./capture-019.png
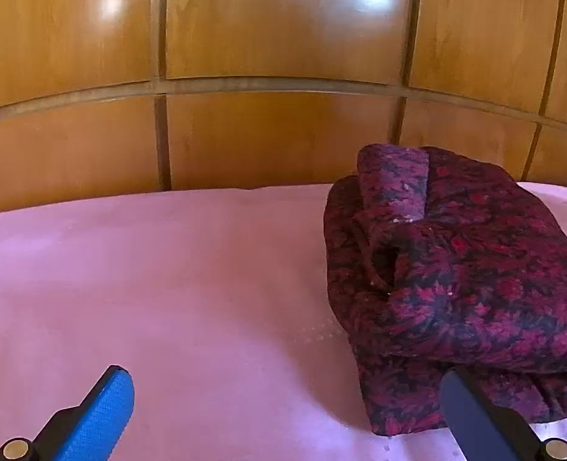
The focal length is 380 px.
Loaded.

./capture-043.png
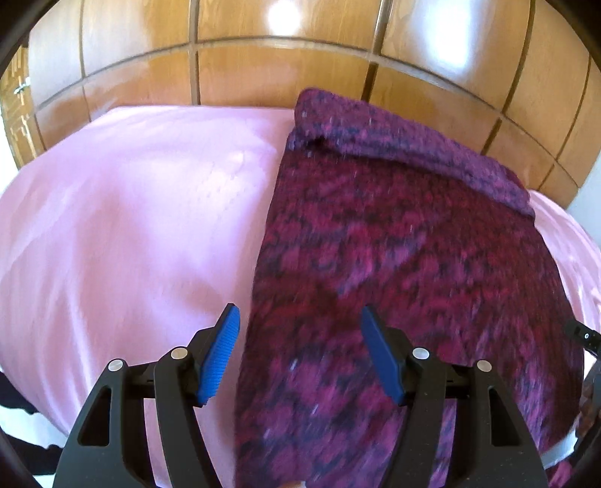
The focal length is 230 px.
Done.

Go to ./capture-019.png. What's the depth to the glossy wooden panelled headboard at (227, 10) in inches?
about 18.4 inches
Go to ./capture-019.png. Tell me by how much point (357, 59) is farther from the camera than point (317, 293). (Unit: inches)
about 7.2 inches
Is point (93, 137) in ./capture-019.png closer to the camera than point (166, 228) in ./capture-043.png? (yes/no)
no
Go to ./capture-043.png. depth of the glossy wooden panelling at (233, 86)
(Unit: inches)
about 16.4 inches
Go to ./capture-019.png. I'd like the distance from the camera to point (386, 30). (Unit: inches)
about 20.9 inches
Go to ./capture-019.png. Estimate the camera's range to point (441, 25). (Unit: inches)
about 21.2 inches
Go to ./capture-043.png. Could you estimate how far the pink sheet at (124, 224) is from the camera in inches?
about 7.0 inches
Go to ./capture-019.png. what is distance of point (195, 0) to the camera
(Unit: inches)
about 17.6 inches
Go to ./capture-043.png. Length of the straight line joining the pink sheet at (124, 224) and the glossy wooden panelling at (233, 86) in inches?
about 16.2 inches
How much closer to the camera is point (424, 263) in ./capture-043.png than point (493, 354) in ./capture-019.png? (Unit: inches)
1.6 inches
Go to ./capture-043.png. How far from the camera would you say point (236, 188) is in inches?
about 8.9 inches
